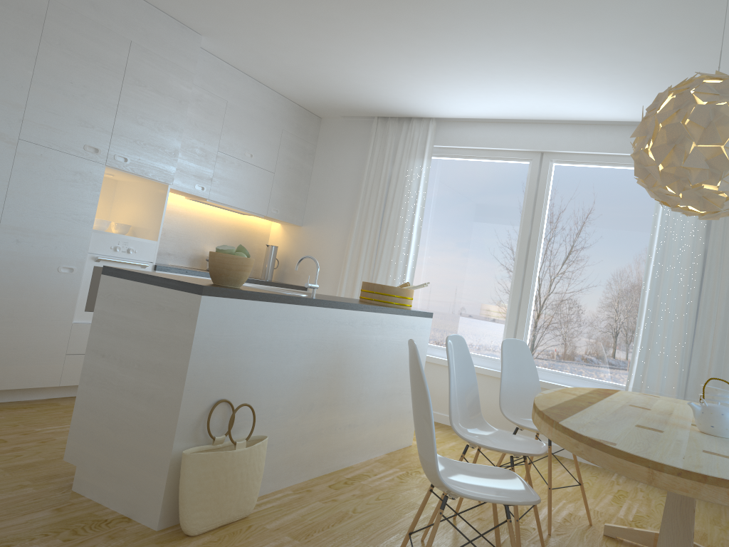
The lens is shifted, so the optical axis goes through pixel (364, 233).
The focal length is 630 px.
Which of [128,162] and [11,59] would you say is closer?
[11,59]

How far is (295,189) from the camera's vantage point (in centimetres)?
633

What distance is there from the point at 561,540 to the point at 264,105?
4.23 meters

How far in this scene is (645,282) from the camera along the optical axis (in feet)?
16.0

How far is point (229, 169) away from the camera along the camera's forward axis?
5.46 metres

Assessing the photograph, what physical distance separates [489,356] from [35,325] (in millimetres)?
3523

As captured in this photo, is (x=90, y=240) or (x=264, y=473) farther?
(x=90, y=240)

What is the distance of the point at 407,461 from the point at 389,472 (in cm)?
35

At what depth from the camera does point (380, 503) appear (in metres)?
3.16

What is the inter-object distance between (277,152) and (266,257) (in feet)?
3.57

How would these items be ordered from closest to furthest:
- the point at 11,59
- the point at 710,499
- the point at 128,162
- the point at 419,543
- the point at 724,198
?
the point at 710,499, the point at 724,198, the point at 419,543, the point at 11,59, the point at 128,162

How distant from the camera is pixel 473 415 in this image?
3.08 meters

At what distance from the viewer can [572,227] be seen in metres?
5.29

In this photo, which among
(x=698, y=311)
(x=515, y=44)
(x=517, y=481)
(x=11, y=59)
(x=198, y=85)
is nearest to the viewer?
(x=517, y=481)

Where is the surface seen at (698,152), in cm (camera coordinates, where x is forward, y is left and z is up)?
(250, -133, 32)

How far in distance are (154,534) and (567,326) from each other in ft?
12.3

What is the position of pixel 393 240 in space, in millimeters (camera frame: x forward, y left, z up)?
(5877, -269, -62)

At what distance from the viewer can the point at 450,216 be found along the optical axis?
5831 millimetres

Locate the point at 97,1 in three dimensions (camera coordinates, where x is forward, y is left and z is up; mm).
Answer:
(3954, 1673, 1459)

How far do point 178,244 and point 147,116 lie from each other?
1491 millimetres

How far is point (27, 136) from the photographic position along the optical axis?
366 cm

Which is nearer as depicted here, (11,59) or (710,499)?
(710,499)

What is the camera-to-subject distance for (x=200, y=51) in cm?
502
